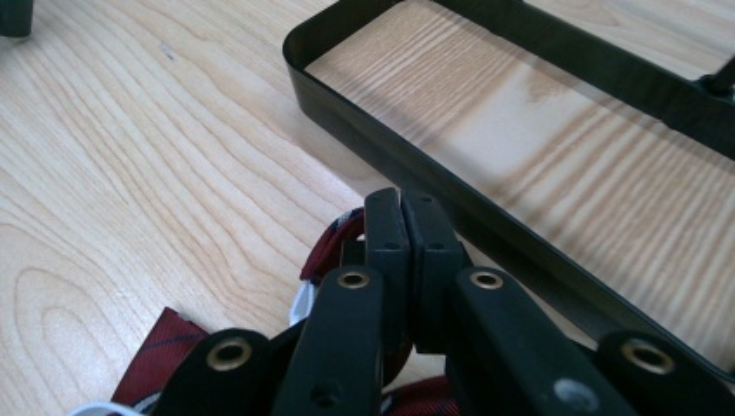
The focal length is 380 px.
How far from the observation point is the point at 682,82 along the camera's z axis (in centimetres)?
14.3

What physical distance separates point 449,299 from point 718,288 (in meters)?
0.115

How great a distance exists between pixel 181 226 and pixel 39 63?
142mm

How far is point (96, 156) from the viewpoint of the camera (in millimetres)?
171

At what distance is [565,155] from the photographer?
0.500ft

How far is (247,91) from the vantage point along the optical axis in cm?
18.8

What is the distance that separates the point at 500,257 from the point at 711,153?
101 mm

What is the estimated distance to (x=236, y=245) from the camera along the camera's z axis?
5.84 inches

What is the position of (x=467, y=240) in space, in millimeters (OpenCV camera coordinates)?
(39, 12, 145)

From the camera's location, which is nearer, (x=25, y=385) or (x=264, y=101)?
(x=25, y=385)

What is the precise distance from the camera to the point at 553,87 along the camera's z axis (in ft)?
0.558

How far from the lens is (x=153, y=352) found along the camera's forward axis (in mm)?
124

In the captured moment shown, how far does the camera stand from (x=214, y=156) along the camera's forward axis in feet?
0.554

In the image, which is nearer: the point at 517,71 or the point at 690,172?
the point at 690,172

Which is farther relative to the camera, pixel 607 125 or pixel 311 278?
pixel 607 125

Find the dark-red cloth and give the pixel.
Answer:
[335,241]

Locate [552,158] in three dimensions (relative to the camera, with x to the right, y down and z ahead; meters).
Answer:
(0.075, -0.020, 0.152)

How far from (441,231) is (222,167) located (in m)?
0.116
